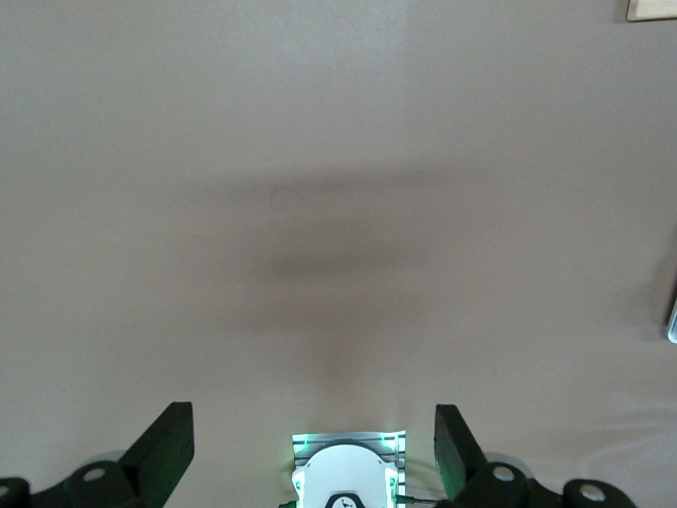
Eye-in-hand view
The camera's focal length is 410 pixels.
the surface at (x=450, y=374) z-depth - 66.8cm
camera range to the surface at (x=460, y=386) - 67.9cm
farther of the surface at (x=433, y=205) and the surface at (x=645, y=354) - the surface at (x=645, y=354)
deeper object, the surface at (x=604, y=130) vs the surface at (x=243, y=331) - the surface at (x=243, y=331)
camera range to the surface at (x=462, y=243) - 57.7cm
